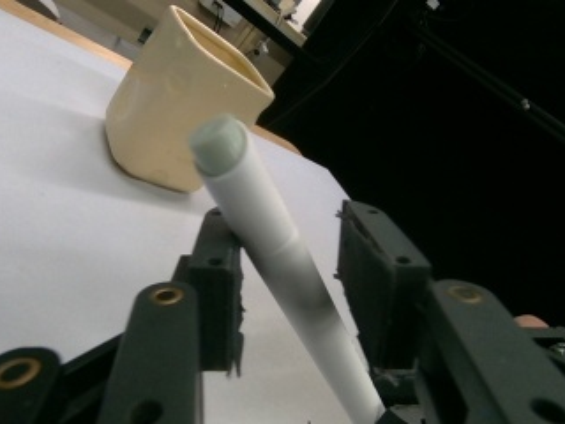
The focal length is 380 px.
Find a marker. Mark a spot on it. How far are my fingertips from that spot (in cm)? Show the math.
Where the fingertips would meet: at (285, 237), depth ≈ 11.4 cm
Marker: at (241, 188), depth ≈ 8.1 cm
Forward = object depth − fingertip depth = 8.1 − 11.4 = -3.3 cm
Right of the fingertips ≈ -1.2 cm
Down from the fingertips ≈ -1.3 cm
Total distance = √(forward² + right² + down²) = √((-3.3)² + (-1.2)² + (-1.3)²) = 3.7 cm
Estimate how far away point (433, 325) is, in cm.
6.8
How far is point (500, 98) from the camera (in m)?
1.192
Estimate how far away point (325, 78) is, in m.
1.510
